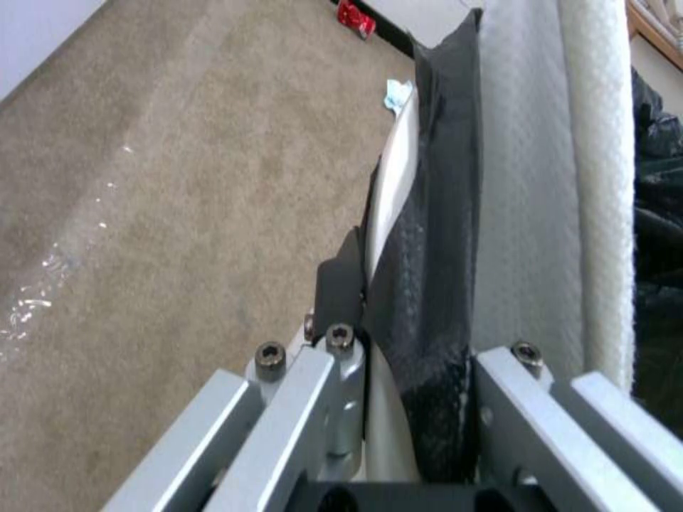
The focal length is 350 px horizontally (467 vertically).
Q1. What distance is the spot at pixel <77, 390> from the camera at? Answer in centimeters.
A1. I'd estimate 40.9 cm.

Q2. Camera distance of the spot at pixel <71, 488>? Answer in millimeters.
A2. It's 371 mm away.

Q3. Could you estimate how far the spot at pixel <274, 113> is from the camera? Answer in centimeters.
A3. That's 77.7 cm.

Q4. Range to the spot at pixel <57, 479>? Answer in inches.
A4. The camera is 14.5 in from the spot at pixel <57, 479>.

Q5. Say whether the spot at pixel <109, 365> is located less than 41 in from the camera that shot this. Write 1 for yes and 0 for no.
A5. 1

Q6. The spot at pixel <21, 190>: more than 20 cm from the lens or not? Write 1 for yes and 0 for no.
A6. 1

